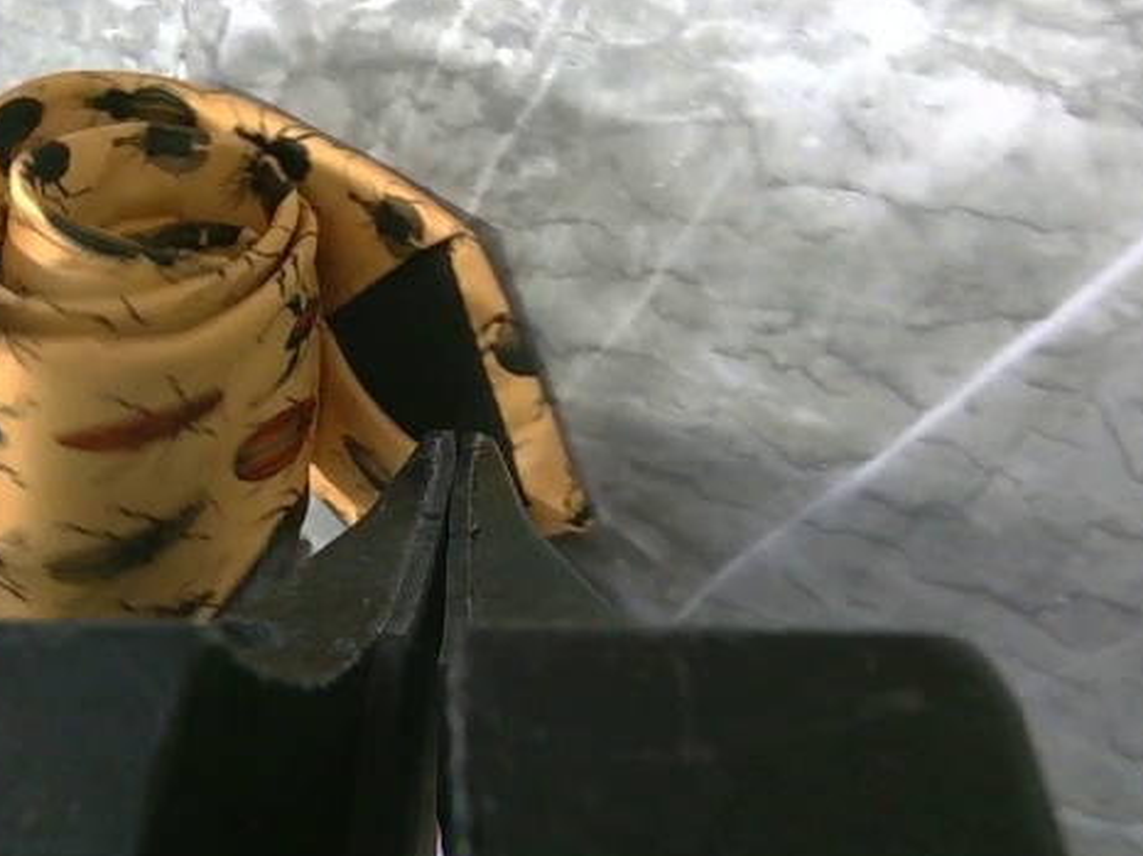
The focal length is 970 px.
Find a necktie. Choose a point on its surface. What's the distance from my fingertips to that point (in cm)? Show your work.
Where the fingertips would meet: pixel (456, 458), depth ≈ 14.9 cm
Necktie: pixel (192, 317), depth ≈ 14.6 cm
Forward = object depth - fingertip depth = 14.6 - 14.9 = -0.3 cm
Right of the fingertips ≈ -4.0 cm
Down from the fingertips ≈ -2.2 cm
Total distance = sqrt(forward^2 + right^2 + down^2) = sqrt((-0.3)^2 + (-4.0)^2 + (-2.2)^2) = 4.6 cm
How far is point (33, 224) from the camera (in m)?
0.14
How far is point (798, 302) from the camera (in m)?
0.13
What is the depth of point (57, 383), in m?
0.14
